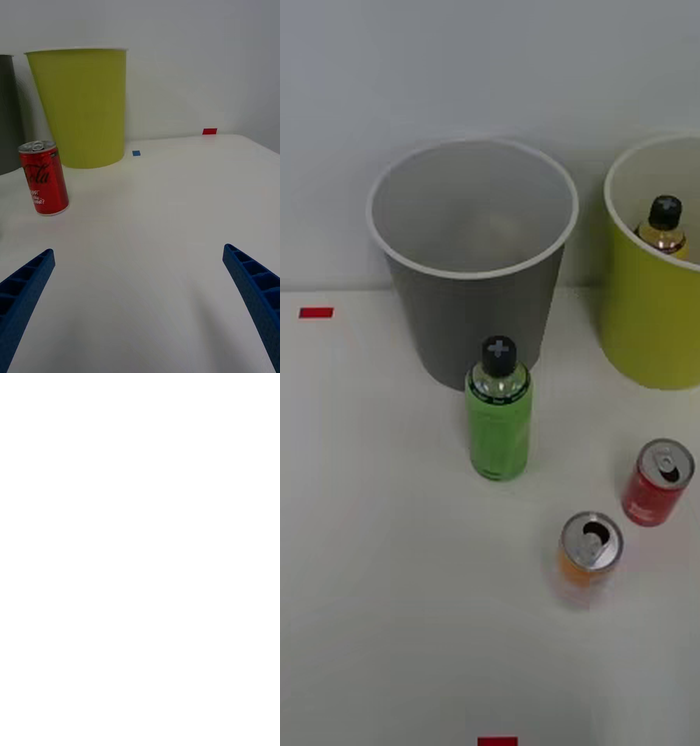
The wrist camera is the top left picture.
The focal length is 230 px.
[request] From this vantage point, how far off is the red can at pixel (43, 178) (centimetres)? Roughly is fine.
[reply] About 32 centimetres.
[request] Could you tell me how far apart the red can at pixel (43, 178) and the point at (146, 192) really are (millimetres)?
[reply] The distance is about 170 millimetres.
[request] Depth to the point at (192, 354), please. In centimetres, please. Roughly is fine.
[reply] About 18 centimetres from the camera.
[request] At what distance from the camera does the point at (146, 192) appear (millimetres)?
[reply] Depth: 406 millimetres.
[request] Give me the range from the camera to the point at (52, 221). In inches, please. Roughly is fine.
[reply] Somewhere near 13 inches.
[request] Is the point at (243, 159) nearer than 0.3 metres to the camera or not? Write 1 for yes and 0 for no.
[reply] 0
